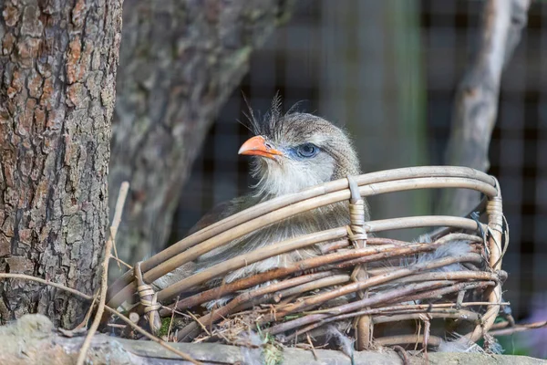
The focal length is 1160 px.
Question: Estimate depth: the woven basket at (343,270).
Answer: 39.7 in.

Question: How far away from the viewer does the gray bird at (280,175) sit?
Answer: 47.3 in.

